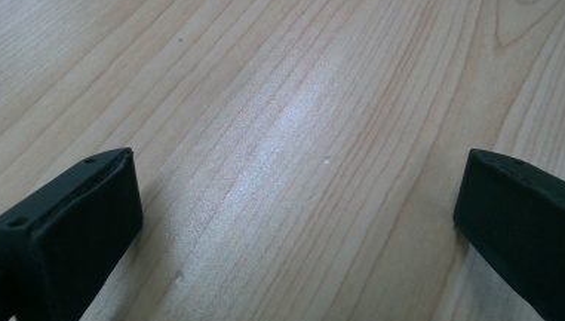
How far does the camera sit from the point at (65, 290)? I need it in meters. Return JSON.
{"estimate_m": 0.059}
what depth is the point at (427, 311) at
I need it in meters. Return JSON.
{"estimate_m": 0.089}
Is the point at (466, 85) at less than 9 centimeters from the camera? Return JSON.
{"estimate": false}
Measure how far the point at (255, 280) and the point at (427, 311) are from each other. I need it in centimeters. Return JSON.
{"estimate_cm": 4.9}
